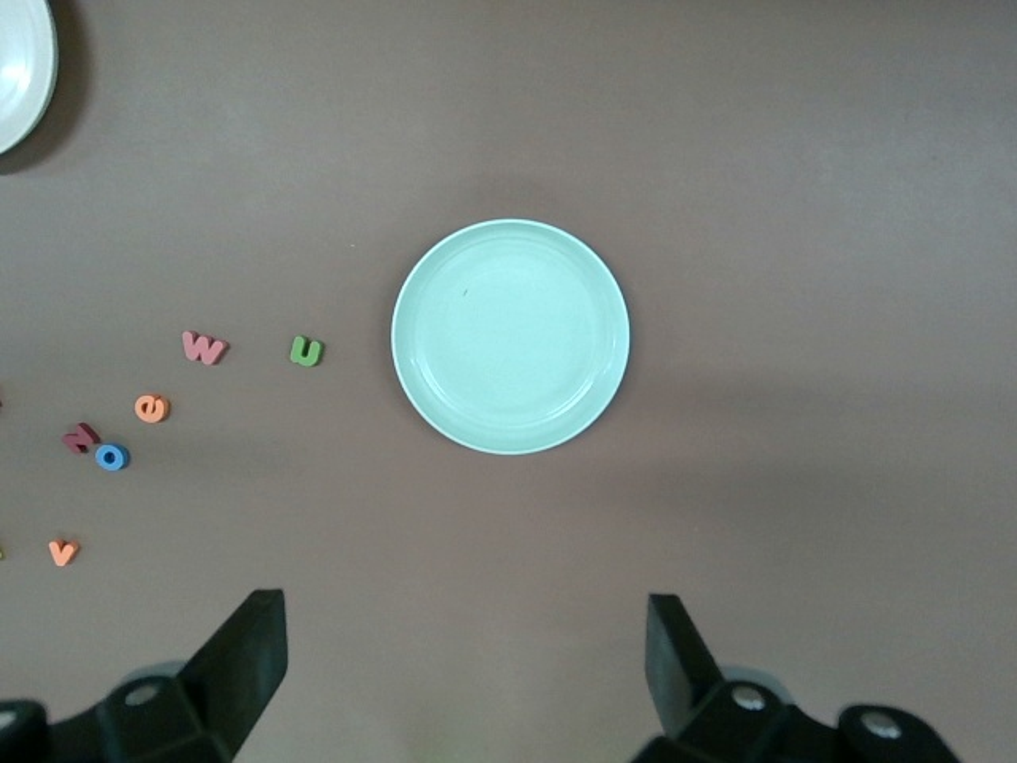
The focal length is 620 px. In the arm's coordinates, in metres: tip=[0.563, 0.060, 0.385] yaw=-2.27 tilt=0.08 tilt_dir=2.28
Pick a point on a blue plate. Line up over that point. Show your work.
Blue plate: at (510, 321)
Spot straight below the gripper: (501, 366)
Error right in the picture ~ 0.008 m
Error up in the picture ~ 0.039 m
Picture right, in the arm's axes = (cos(yaw), sin(yaw)) = (cos(-2.27), sin(-2.27)) = (-0.644, -0.765)
Picture up, in the arm's axes = (-sin(yaw), cos(yaw)) = (0.765, -0.644)
Move = error right * picture right + error up * picture up = 0.008 * (-0.644, -0.765) + 0.039 * (0.765, -0.644) = (0.025, -0.031) m
Target = tip + move = (0.563, 0.060) + (0.025, -0.031) = (0.588, 0.029) m
Distance to move = sqrt(0.025**2 + (-0.031)**2) = 0.040 m
Lined up already (within 0.02 m)? 0.040 >= 0.02, so no
